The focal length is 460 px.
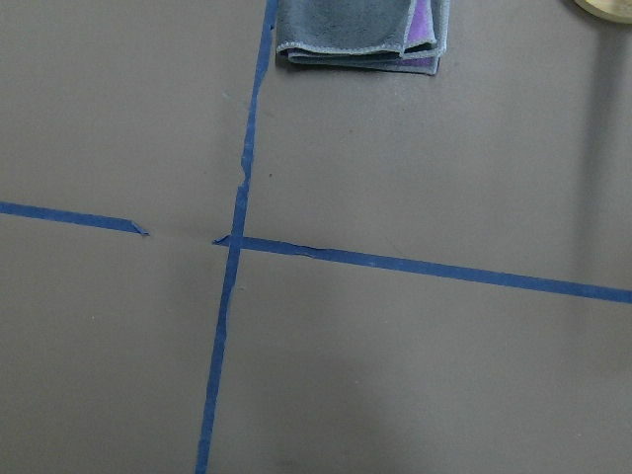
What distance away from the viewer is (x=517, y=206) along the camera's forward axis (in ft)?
1.177

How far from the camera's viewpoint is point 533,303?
1.169 feet

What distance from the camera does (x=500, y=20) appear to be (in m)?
0.364

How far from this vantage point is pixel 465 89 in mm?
364

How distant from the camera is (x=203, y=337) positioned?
0.374m

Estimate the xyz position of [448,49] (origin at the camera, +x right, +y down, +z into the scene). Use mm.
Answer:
(106, -149, 366)

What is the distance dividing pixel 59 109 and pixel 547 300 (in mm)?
430

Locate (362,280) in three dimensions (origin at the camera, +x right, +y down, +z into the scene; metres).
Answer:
(0.037, 0.036, 0.366)

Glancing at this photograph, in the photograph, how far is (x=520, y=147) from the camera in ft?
1.181

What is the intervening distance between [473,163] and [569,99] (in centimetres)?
9.0

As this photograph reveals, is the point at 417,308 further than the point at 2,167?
No

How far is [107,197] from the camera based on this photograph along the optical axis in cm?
38.3

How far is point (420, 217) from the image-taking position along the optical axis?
1.195ft

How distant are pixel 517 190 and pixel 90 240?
0.351 metres

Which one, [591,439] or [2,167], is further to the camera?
[2,167]

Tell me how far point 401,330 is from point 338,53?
0.732 feet

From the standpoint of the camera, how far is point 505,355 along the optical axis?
0.357m

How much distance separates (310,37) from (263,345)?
0.814 ft

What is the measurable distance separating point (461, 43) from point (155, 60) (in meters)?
0.252

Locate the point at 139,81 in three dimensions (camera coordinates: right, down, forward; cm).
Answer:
(-14.9, -13.0, 38.4)
